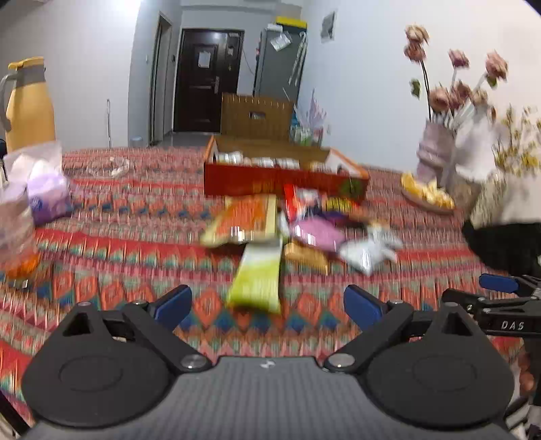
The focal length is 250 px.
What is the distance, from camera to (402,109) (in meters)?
1.060

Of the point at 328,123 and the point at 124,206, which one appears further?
the point at 328,123

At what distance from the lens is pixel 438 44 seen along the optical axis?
0.692m

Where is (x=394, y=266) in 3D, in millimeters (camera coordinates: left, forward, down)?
(-188, 343, 61)

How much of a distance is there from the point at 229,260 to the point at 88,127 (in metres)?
3.047

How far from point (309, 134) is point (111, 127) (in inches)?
85.52

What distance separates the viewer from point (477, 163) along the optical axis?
627 millimetres

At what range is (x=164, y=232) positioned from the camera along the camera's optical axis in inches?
13.54

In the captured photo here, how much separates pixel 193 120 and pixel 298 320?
16.049 ft

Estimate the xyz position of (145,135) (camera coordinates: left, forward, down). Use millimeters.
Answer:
(1701, 3034, -1241)

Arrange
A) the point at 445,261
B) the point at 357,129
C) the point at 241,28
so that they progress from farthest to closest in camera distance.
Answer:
the point at 241,28, the point at 357,129, the point at 445,261

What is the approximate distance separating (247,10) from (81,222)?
495.6cm

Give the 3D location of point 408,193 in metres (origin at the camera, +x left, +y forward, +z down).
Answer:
(-0.368, 0.589, -0.083)

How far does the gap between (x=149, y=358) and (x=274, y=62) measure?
10.858 feet

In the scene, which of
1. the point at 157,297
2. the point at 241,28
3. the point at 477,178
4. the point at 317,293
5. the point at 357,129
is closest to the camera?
the point at 157,297

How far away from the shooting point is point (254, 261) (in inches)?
11.12

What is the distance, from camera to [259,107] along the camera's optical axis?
1277 mm

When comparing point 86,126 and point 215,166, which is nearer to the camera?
point 215,166

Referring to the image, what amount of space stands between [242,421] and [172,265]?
27.1 centimetres

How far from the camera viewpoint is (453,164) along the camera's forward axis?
741 mm

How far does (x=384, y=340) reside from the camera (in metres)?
0.067

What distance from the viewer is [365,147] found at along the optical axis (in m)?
1.450

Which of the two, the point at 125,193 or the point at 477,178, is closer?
the point at 125,193
